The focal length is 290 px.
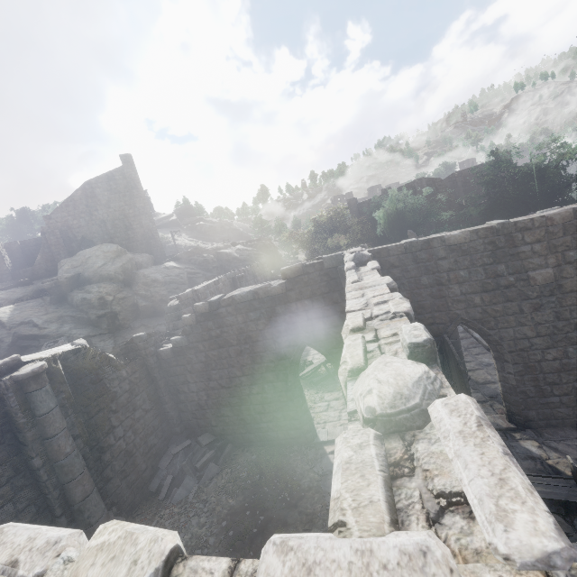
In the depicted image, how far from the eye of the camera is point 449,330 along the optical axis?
30.6 ft

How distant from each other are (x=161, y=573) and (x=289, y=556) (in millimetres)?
499

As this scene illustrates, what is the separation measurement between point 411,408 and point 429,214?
32259 millimetres

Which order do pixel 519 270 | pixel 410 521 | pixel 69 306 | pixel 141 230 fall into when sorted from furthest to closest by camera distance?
pixel 141 230
pixel 69 306
pixel 519 270
pixel 410 521

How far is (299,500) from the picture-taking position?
29.7 ft

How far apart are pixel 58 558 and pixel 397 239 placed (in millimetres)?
32968

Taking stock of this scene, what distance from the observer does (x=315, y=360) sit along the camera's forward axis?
1920 cm

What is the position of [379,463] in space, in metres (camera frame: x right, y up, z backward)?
(0.38, -0.74, -1.21)

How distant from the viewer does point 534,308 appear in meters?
8.73

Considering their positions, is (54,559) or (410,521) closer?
(410,521)

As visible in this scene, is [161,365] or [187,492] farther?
[161,365]

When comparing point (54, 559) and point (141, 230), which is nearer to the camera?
point (54, 559)

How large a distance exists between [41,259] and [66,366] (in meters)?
29.6

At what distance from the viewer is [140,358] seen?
11852 millimetres

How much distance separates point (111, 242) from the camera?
33.2 meters

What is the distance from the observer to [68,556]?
1257mm

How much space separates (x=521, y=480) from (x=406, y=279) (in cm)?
893

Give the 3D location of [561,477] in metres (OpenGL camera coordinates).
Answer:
(6.96, -4.82, -7.36)

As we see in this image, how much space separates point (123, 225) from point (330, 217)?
24.0 meters

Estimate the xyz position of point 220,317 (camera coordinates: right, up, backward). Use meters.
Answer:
(-2.63, -1.13, -11.16)

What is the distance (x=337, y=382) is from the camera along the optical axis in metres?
15.6

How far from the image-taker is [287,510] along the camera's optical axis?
8797 mm

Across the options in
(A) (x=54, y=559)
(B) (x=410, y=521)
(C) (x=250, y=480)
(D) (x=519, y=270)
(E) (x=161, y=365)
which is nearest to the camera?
(B) (x=410, y=521)
